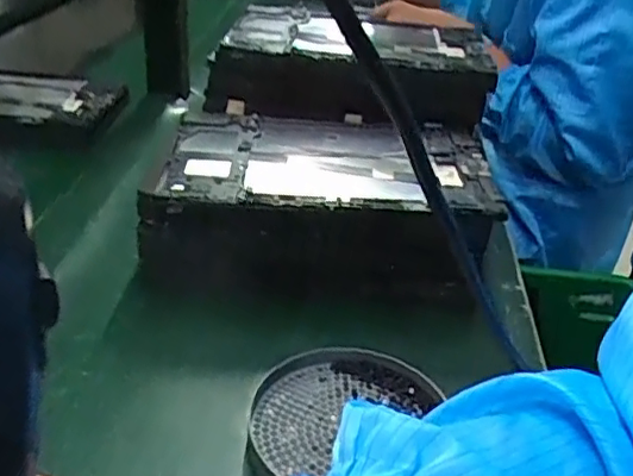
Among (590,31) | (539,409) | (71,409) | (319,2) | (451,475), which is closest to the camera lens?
(451,475)

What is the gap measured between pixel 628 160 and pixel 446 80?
358 mm

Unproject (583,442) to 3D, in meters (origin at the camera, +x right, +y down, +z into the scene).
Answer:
(0.105, 0.080, 0.267)

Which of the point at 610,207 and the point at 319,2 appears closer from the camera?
the point at 610,207

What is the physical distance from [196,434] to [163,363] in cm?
6.8

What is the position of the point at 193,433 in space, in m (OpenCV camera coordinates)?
(-0.069, 0.110, 0.381)

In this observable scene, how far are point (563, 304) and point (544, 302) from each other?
20 mm

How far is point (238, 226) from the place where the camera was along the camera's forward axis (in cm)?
45.5

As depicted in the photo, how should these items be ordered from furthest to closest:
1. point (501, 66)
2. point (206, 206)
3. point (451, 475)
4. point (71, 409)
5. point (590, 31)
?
point (501, 66) → point (590, 31) → point (206, 206) → point (71, 409) → point (451, 475)

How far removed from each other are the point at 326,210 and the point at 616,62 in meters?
0.42

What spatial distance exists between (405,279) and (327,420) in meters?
0.13

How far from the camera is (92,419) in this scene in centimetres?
38.7

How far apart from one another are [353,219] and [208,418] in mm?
161

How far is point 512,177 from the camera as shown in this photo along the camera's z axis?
2.724 feet

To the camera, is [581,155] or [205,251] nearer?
[205,251]

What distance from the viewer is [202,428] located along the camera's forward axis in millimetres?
382

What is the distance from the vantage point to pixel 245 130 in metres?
0.53

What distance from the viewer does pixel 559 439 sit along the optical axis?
0.870 feet

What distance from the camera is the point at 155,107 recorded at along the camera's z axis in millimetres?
765

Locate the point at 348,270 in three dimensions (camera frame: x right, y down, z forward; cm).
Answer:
(2.2, 2.3, 47.2)

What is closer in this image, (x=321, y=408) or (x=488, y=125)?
(x=321, y=408)

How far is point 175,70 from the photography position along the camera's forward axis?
2.467ft

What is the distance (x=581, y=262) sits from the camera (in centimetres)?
90.5
